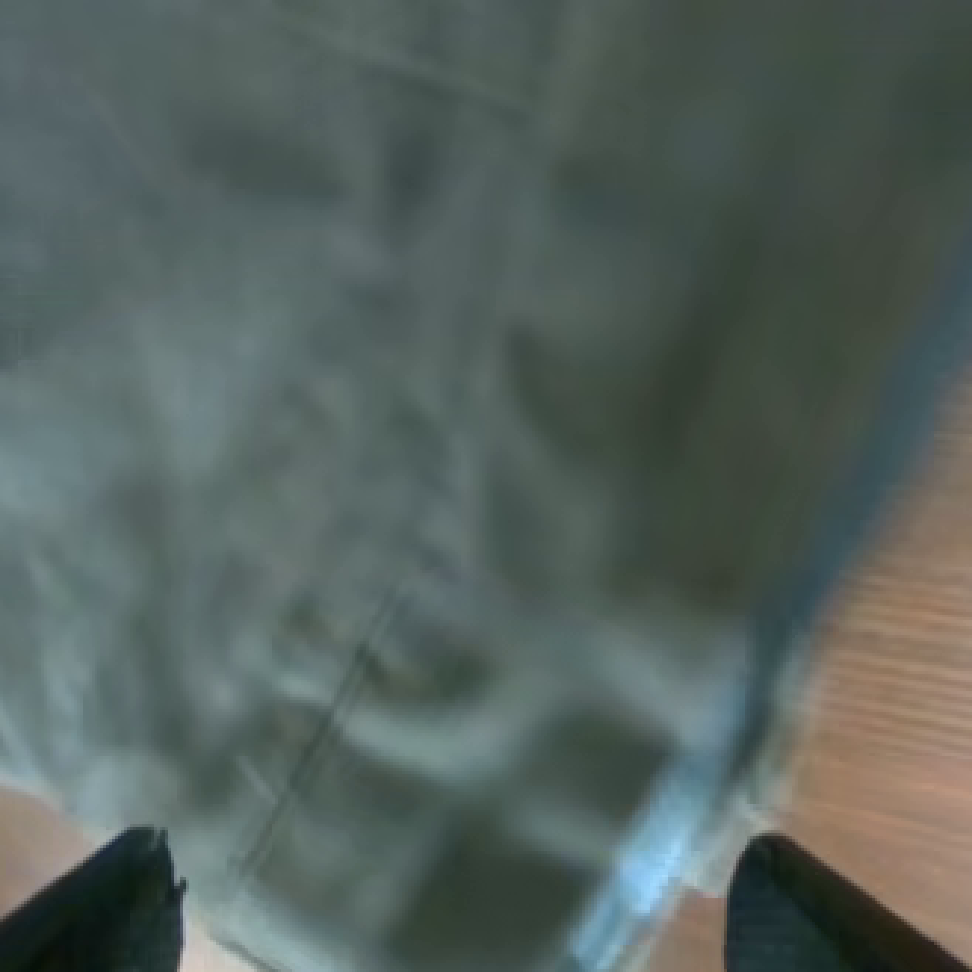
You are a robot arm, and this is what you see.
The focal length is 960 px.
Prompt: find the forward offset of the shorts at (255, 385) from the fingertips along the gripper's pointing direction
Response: About 0.061m, forward only.

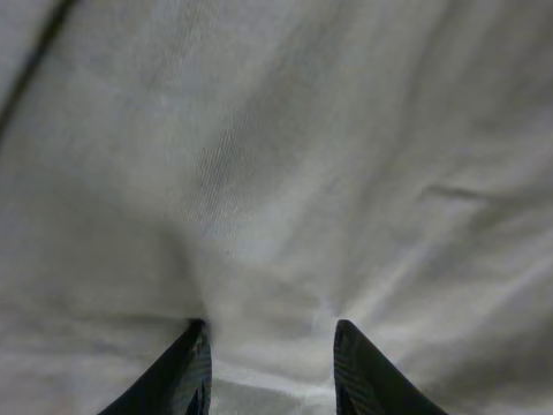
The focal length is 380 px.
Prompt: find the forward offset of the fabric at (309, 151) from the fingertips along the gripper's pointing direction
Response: About 0.027m, forward only.

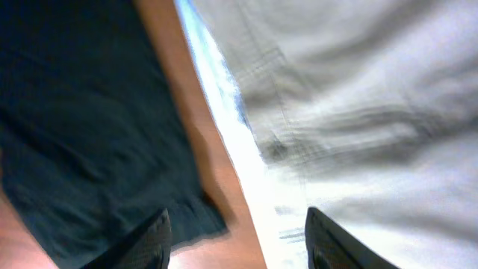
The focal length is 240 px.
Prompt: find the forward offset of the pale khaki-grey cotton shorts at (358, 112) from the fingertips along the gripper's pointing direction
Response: About 0.156m, forward only.

